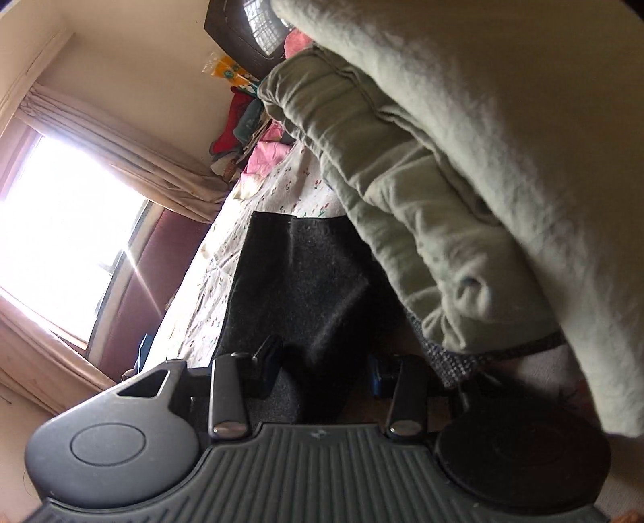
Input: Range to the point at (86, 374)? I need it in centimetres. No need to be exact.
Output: Around 159 cm.
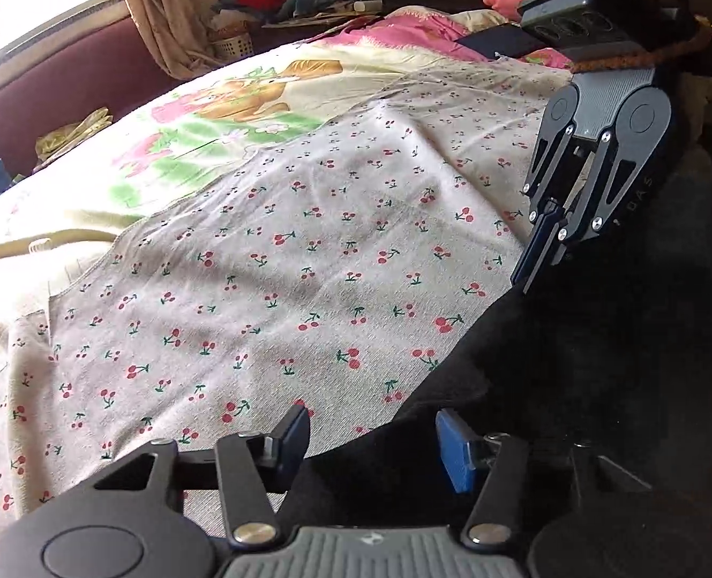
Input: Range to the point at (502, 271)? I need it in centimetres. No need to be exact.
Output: Around 28 cm.
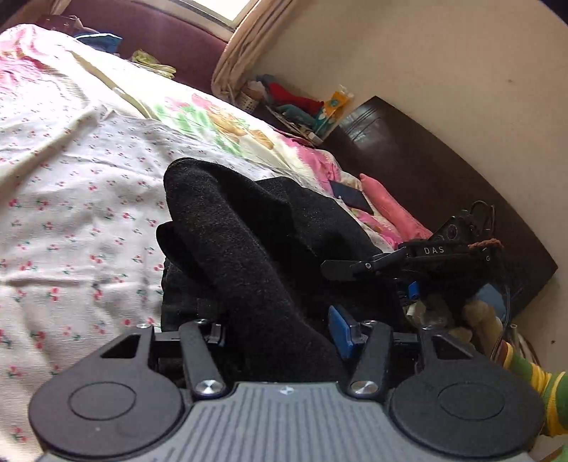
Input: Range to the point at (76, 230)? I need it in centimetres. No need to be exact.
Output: Around 21 cm.
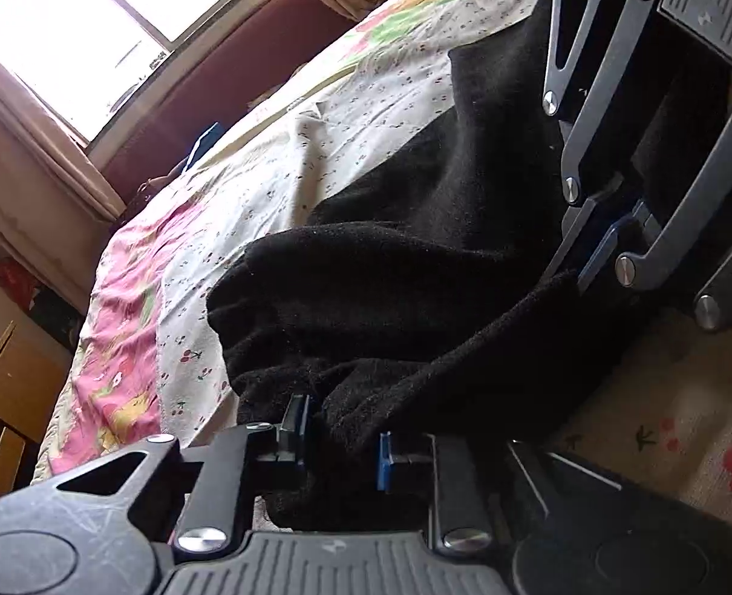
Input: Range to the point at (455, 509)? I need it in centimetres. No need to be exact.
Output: Around 7 cm.
